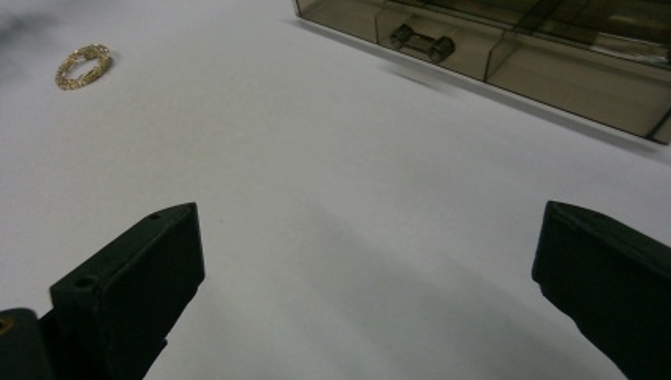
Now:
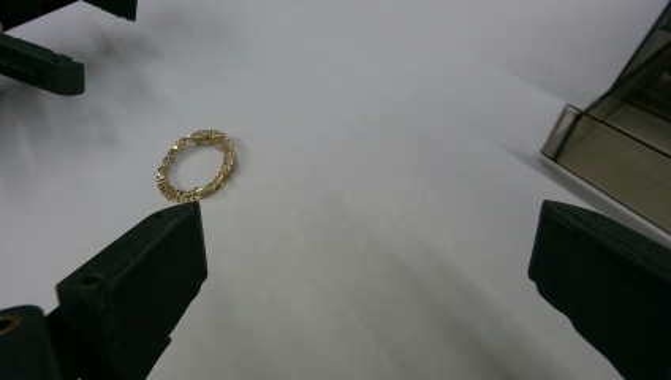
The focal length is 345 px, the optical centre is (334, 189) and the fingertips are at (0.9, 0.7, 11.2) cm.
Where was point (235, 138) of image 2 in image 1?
[112, 50]
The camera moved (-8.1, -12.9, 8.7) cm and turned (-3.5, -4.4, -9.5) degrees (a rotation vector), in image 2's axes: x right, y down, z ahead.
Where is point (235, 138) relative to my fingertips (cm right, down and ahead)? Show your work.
Match in image 1: (112, 50)
Lens distortion: small
Corrected for the turn = (112, 50) rotated by (3.5, 4.4, 9.5) degrees = (169, -1)
Parallax in y = -1 - 138 = -139 px
Pixels from centre = -1 - 189 = -190 px
Depth = (focal length * move down - pixels from centre * move ahead) / parallax = (345 * (-12.9) - (-190) * 8.7) / (-139) = (-4450.5 - (-1653)) / (-139) = -2797.5 / (-139) = 20.1 cm
Right of the camera = (x - centre x) * depth / focal length = (235 - 334) * 20.1 / 345 = -5.8 cm
Down from the camera = (y - centre y) * depth / focal length = (138 - 189) * 20.1 / 345 = -3.0 cm
Offset = (right, down, depth) - fingertips = (-5.8, -3.0, 20.1) - (0.9, 0.7, 11.2) = (-6.7, -3.7, 8.9) cm
Between the fingers? no
